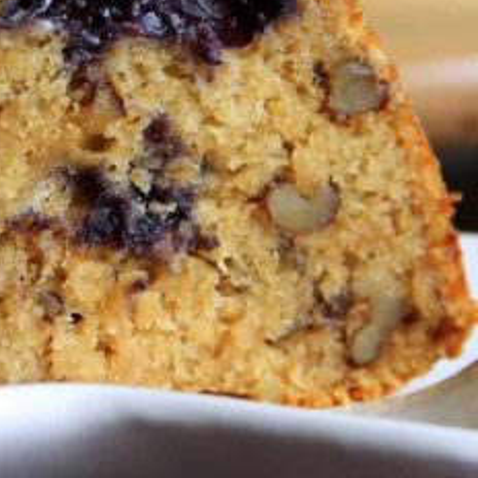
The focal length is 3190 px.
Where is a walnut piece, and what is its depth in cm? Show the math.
Location: (378, 328)
Opposite edges: (355, 363), (396, 293)
Size in pixels = sqrt((396 - 355)^2 + (363 - 293)^2) = 81 px
True size: about 1.0 cm
Distance from the camera = focal length * true size / size in pixels = 3190 * 1.0 / 81 = 39.4 cm
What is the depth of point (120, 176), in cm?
38.1
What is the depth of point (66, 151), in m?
0.378
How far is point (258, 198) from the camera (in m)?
0.387
